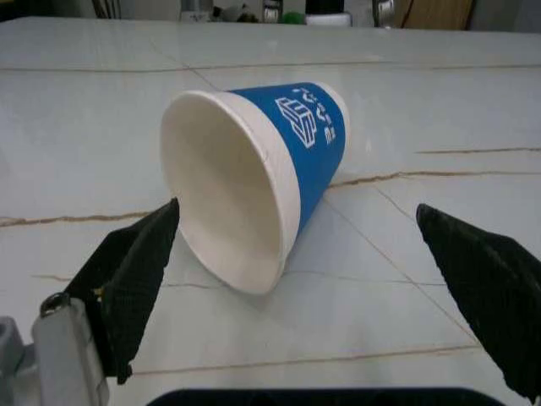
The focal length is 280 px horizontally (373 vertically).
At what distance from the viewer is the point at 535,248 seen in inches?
7.41

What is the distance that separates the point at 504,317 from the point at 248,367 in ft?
0.351

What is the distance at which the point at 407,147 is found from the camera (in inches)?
10.92

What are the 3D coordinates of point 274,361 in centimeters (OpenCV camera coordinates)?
(0.3, 6.2, 14.2)

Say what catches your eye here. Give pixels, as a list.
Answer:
- cup (270, 178)

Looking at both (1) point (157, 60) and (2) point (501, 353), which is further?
(1) point (157, 60)

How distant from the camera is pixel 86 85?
41.6 centimetres

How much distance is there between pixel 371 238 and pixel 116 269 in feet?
0.552

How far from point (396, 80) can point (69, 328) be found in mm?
443

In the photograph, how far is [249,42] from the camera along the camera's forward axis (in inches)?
21.91

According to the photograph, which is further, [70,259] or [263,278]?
[70,259]

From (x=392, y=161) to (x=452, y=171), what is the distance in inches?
2.05

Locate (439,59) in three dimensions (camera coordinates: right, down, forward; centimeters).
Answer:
(29.2, -18.2, 46.4)

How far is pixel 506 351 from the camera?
7.5 centimetres

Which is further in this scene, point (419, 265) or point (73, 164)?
point (73, 164)

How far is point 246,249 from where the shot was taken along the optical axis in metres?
0.173

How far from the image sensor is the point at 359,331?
151mm

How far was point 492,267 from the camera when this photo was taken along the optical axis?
7.9cm
